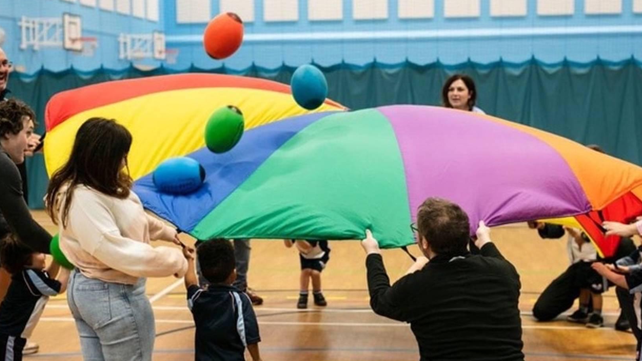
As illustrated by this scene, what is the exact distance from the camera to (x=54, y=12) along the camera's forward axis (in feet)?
54.2

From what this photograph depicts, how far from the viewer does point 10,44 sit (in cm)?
1553

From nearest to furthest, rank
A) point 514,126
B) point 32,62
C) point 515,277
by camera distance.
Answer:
1. point 515,277
2. point 514,126
3. point 32,62

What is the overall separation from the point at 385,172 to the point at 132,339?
1.38 m

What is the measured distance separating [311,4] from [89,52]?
4.43 meters

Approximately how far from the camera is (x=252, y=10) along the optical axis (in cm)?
1885

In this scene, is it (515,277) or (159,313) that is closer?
(515,277)

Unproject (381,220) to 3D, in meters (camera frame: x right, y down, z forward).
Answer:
(0.25, 0.17, 3.96)

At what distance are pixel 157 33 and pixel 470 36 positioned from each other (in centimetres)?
635

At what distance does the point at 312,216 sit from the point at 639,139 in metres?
10.5

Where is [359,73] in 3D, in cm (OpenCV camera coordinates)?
(57, -160, 1400)

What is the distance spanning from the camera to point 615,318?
6.80m

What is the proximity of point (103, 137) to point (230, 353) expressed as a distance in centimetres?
107

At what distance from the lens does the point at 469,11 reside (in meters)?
18.2

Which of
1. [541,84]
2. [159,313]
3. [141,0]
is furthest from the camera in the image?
[141,0]

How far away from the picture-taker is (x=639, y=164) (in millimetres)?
13339

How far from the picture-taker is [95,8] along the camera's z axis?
17901mm

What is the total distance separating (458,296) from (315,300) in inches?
165

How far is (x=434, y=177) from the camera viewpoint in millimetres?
4237

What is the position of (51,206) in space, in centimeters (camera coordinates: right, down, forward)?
(-105, 10, 365)

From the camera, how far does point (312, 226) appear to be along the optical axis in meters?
3.92

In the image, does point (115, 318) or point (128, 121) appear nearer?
point (115, 318)

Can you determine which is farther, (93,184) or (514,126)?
(514,126)
